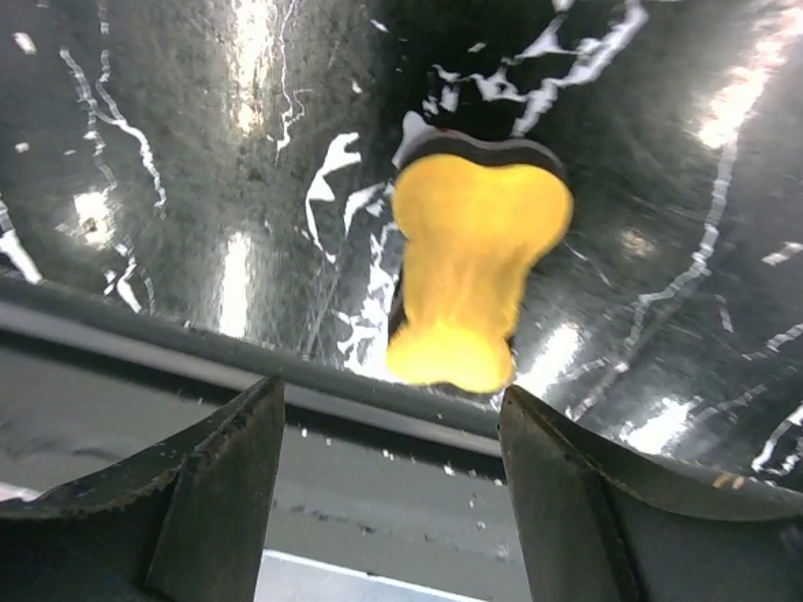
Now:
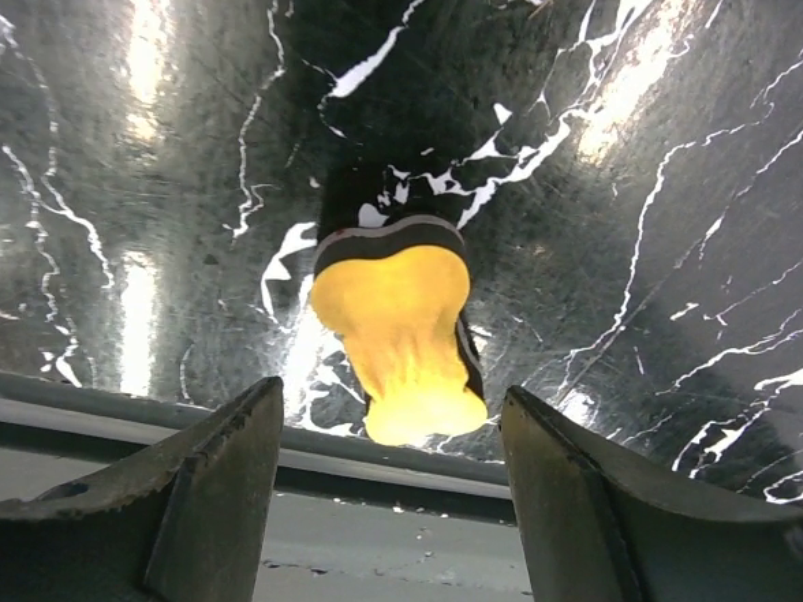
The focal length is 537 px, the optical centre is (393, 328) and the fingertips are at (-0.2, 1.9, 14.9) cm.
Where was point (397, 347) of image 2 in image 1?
[457, 273]
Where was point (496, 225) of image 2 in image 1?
[555, 139]
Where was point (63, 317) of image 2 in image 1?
[121, 235]
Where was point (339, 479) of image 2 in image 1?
[388, 434]
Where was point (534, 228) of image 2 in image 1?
[599, 142]
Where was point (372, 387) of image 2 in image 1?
[412, 307]
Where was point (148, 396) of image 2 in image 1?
[203, 326]
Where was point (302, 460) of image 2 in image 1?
[351, 408]
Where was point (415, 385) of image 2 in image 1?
[456, 322]
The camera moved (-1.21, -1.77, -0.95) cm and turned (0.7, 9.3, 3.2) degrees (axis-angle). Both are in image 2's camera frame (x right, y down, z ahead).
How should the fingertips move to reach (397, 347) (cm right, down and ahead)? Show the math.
In image 1: (457, 273)
Lens distortion: small
Without the rotation = (457, 273) rotated by (-0.7, -9.3, -3.2) degrees = (367, 279)
Disparity in y = 279 - 347 = -68 px
Pixels from centre = 279 - 328 = -49 px
Depth = (focal length · move down - pixels from centre · move ahead) / disparity = (537 · (-1.77) - (-49) · (-0.95)) / (-68) = (-950.49 - 46.55) / (-68) = -997.04 / (-68) = 14.7 cm
Right of the camera = (x - centre x) · depth / focal length = (397 - 393) · 14.7 / 537 = 0.1 cm
Down from the camera = (y - centre y) · depth / focal length = (347 - 328) · 14.7 / 537 = 0.5 cm
Offset = (right, down, depth) - fingertips = (0.1, 0.5, 14.7) - (-0.2, 1.9, 14.9) = (0.3, -1.4, -0.2) cm
Between the fingers? maybe
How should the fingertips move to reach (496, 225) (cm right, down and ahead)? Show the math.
In image 1: (555, 139)
Lens distortion: small
Without the rotation = (555, 139) rotated by (-0.7, -9.3, -3.2) degrees = (453, 146)
Disparity in y = 146 - 225 = -79 px
Pixels from centre = 146 - 328 = -182 px
Depth = (focal length · move down - pixels from centre · move ahead) / disparity = (537 · (-1.77) - (-182) · (-0.95)) / (-79) = (-950.49 - 172.9) / (-79) = -1123.39 / (-79) = 14.2 cm
Right of the camera = (x - centre x) · depth / focal length = (496 - 393) · 14.2 / 537 = 2.7 cm
Down from the camera = (y - centre y) · depth / focal length = (225 - 328) · 14.2 / 537 = -2.7 cm
Offset = (right, down, depth) - fingertips = (2.7, -2.7, 14.2) - (-0.2, 1.9, 14.9) = (2.9, -4.6, -0.7) cm
Between the fingers? no
